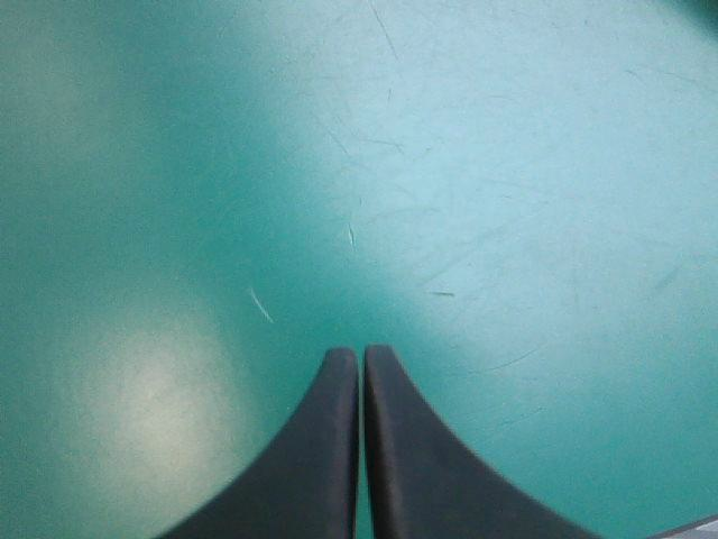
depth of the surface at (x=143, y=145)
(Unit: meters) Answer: 0.268 metres
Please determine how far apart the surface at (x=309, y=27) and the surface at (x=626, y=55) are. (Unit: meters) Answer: 0.149 metres
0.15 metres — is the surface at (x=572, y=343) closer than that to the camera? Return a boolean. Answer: false
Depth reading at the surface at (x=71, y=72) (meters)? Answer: 0.273 metres
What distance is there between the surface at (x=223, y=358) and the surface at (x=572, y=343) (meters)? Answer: 0.158 metres
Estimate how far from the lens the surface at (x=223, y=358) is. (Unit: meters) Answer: 0.256 metres
